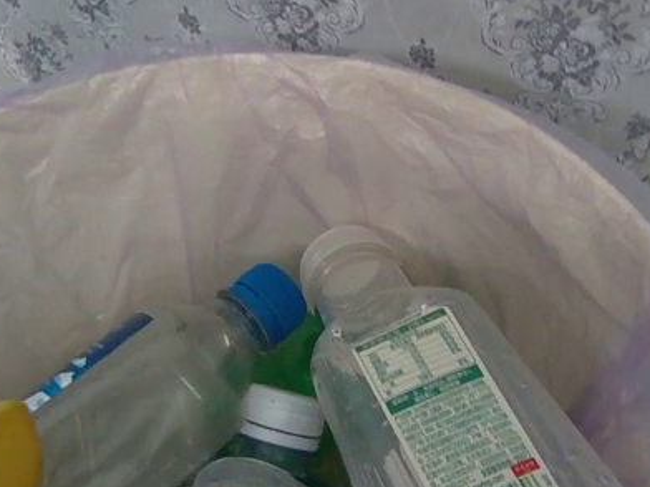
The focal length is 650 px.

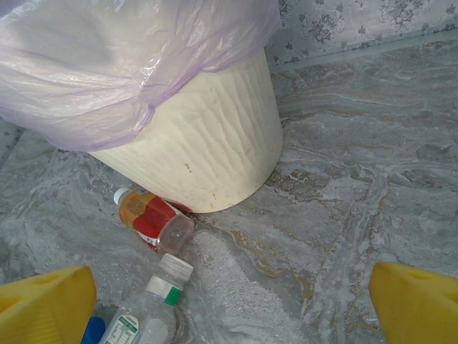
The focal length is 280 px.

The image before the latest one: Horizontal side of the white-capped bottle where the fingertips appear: left
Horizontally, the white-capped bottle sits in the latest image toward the left.
